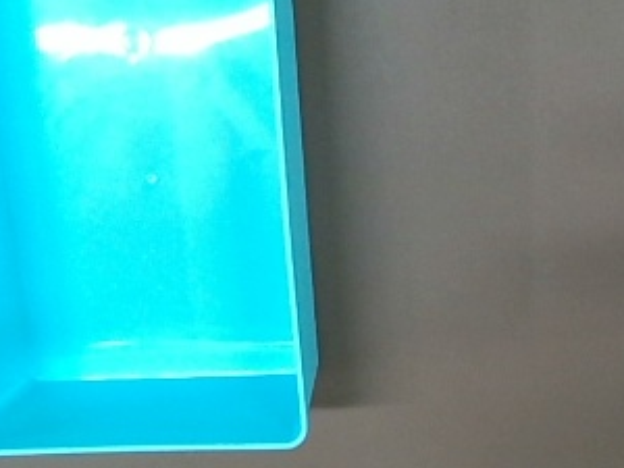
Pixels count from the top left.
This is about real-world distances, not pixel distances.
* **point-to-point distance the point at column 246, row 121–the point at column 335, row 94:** 2.6 inches
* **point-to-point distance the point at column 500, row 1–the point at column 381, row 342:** 10.3 inches
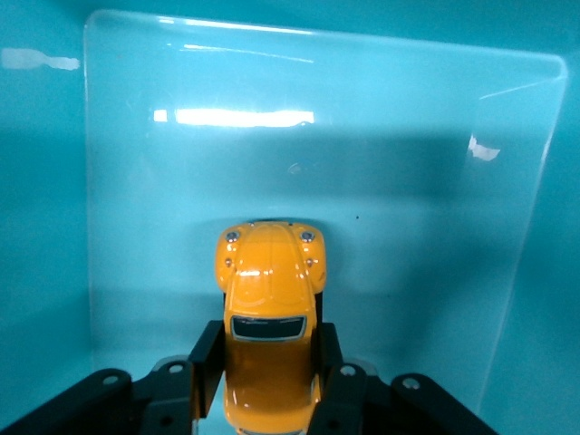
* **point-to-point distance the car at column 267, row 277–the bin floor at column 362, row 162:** 3.0 inches
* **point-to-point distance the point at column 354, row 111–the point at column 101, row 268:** 6.1 inches
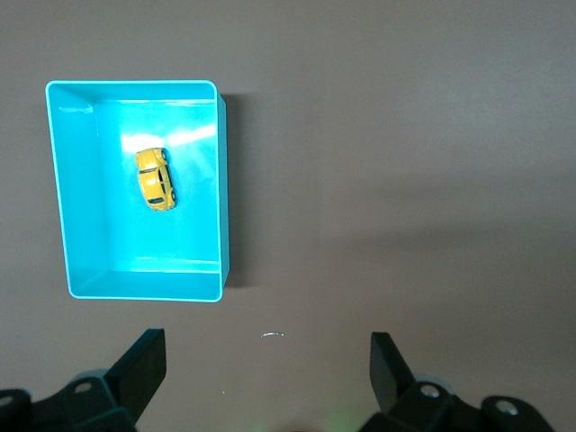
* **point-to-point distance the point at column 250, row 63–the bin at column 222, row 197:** 8.7 inches
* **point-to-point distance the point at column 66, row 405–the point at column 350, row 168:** 21.1 inches
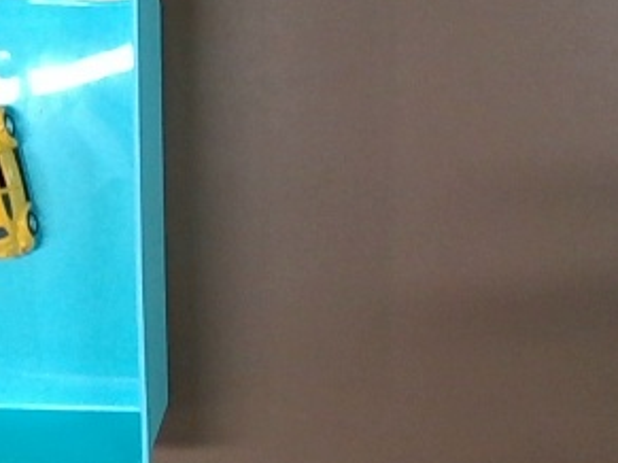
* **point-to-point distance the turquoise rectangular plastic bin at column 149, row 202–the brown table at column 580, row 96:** 11.7 inches
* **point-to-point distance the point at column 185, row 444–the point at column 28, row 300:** 6.1 inches
